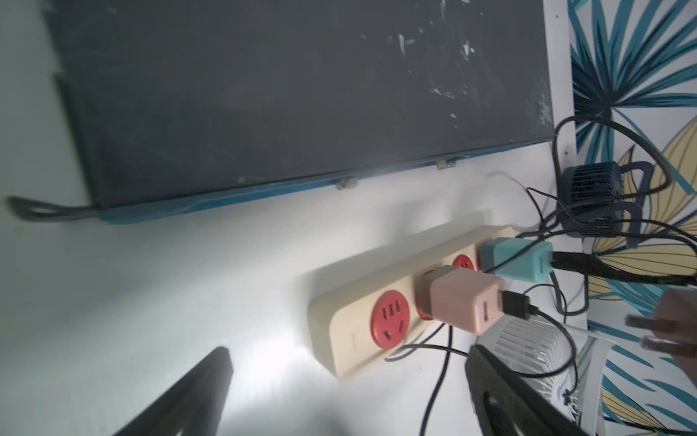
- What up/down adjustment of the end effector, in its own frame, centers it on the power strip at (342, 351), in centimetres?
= down: 4.8
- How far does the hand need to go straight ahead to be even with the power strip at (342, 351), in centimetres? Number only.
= 3.6
